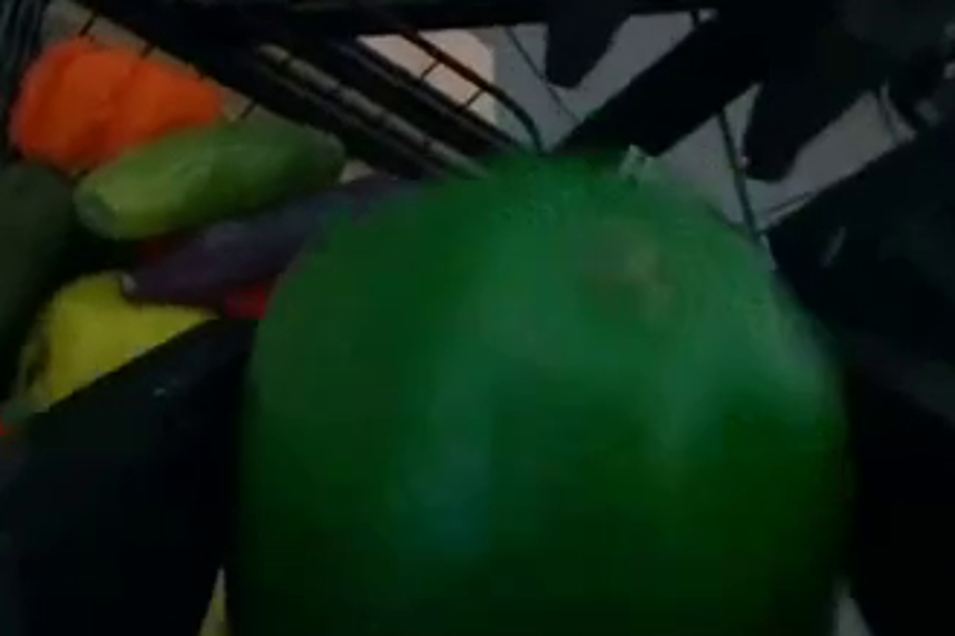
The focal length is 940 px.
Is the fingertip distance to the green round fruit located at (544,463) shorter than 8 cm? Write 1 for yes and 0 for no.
1

